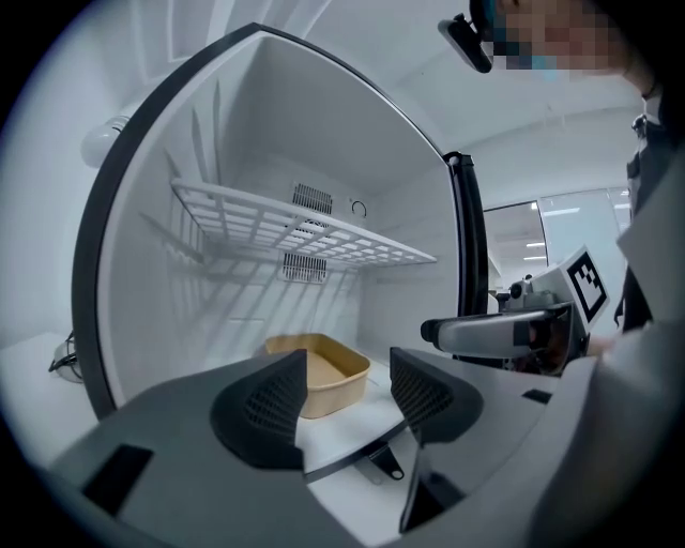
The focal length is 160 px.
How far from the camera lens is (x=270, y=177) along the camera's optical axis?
0.269 m

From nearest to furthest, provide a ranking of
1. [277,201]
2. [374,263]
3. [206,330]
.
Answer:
1. [277,201]
2. [206,330]
3. [374,263]

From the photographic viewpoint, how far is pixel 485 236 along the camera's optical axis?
0.777 ft

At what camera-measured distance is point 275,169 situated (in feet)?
0.900

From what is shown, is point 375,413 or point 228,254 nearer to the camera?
point 375,413

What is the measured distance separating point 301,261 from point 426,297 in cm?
25.2

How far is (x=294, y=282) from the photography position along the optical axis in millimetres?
300

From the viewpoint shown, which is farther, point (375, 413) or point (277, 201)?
point (375, 413)

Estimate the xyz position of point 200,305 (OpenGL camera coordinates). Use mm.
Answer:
(-215, -49, -189)

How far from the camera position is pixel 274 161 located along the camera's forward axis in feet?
0.884

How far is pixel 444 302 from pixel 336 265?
0.230m

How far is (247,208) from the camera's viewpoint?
0.119 meters

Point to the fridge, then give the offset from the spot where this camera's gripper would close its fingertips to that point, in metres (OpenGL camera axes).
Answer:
(268, 149), offset (-0.157, 0.290, -0.136)

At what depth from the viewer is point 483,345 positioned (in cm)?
9.0

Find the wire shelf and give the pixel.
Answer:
(311, 231)

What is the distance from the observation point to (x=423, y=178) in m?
0.305

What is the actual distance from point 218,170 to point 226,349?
0.896 ft

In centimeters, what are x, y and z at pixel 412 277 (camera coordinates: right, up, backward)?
(13.6, -1.0, -31.6)

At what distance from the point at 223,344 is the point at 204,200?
0.226 m
